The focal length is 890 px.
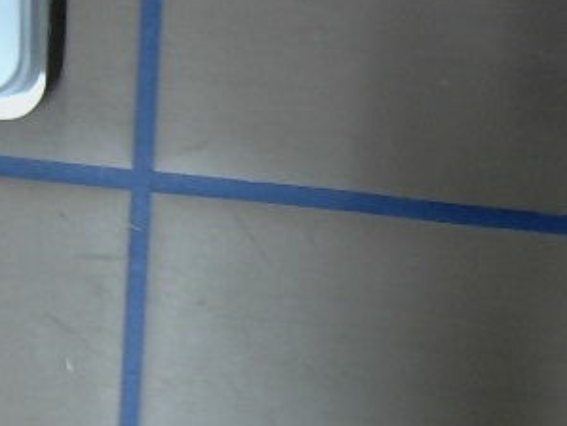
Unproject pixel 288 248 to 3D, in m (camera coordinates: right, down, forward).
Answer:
(0.002, 0.017, 0.430)

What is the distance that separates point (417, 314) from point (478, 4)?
5.89 inches

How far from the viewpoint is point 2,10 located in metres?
0.388

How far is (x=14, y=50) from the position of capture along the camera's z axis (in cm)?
38.9

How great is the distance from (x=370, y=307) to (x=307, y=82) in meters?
0.112

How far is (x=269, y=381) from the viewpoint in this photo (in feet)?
1.449

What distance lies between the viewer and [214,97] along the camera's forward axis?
420mm

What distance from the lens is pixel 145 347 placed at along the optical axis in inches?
17.37

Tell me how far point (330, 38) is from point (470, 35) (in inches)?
2.56

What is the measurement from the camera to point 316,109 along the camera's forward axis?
41.9cm

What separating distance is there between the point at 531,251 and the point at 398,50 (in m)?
0.116

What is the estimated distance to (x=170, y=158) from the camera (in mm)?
426

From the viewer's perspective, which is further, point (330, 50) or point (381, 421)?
point (381, 421)

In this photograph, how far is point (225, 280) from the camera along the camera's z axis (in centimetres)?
43.4

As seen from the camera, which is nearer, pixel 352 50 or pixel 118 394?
pixel 352 50

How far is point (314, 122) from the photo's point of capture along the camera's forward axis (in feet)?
1.379

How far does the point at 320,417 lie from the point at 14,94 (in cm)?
21.0

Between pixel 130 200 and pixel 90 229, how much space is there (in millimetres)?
24

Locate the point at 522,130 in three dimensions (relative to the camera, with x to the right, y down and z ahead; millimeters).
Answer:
(113, -39, 417)

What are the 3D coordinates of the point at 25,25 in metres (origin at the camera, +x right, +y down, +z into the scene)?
(-0.108, -0.079, 0.388)
